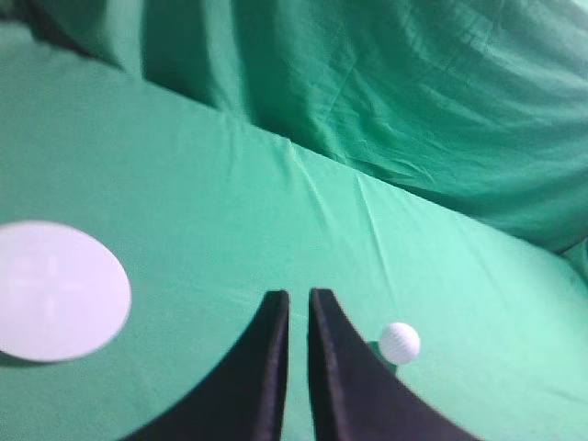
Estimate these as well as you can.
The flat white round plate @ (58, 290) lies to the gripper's left.
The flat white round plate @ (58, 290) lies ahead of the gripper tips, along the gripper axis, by 0.19 meters.
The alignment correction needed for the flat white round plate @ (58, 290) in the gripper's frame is 0.18 meters to the left and 0.11 meters down.
